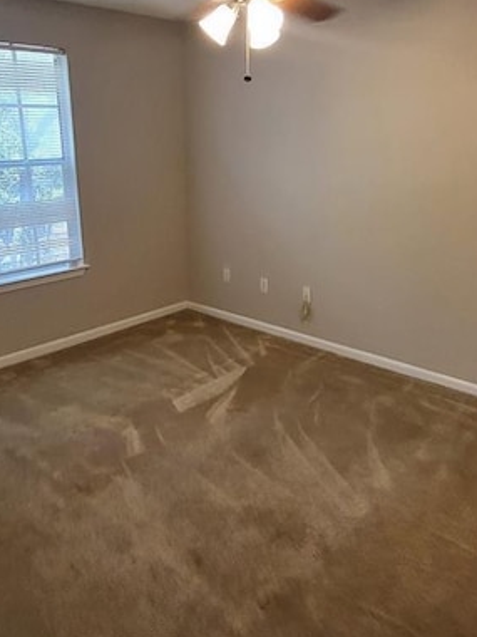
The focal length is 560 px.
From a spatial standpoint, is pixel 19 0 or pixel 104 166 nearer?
pixel 19 0

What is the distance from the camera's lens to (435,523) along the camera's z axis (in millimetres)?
2246

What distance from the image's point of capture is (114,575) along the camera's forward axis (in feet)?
6.61

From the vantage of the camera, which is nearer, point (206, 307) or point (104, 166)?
point (104, 166)

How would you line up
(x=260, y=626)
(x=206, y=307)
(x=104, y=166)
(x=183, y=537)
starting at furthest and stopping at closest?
1. (x=206, y=307)
2. (x=104, y=166)
3. (x=183, y=537)
4. (x=260, y=626)

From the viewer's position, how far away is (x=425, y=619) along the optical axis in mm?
1838

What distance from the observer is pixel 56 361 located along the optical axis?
148 inches

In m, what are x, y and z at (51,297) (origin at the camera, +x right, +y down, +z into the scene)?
(-1.28, -0.16, 3.82)

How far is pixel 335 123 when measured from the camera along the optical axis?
3407 mm

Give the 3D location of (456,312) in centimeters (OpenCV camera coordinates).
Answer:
(127, -4, 323)

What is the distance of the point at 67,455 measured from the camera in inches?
107

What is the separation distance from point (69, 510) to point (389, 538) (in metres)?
1.29

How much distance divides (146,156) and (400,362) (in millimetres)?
2334

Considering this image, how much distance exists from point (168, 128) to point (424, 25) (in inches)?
77.8

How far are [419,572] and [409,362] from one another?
5.46 feet

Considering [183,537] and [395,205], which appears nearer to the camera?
[183,537]

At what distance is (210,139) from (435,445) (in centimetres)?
268

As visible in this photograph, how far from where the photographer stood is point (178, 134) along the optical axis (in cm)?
425

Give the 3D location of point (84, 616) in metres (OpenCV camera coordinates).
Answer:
(-0.50, 0.96, 1.86)

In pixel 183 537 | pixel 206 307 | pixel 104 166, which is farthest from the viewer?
pixel 206 307

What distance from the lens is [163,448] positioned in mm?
2757

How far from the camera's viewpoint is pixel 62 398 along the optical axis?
3.26 metres

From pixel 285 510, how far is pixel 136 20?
332cm
